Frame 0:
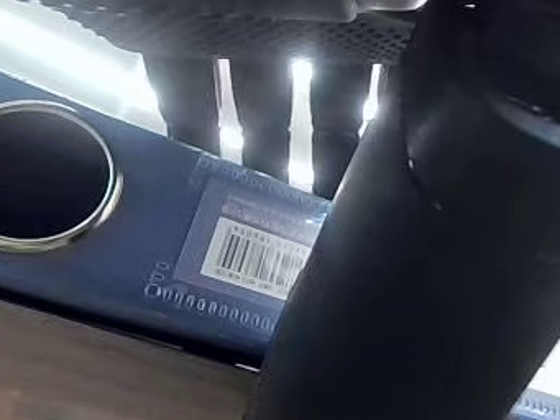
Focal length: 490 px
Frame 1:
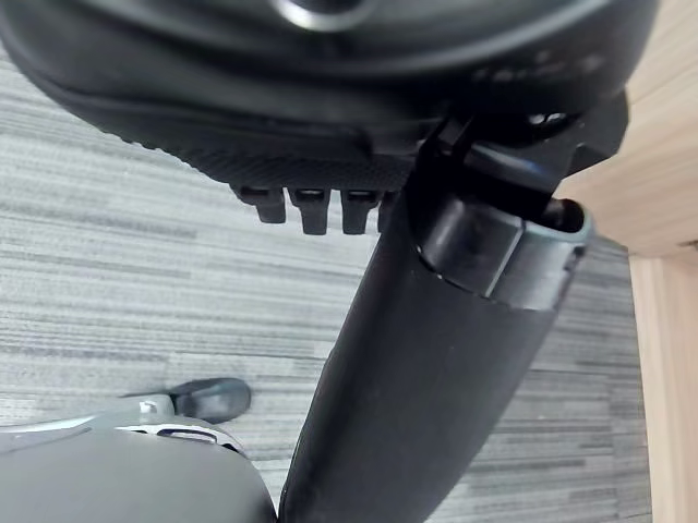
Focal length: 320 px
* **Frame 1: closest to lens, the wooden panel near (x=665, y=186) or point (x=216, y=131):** point (x=216, y=131)
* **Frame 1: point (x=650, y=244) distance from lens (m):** 0.820
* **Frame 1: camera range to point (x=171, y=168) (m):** 0.581
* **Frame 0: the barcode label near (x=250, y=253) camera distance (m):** 0.098
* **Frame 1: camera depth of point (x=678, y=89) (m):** 0.470
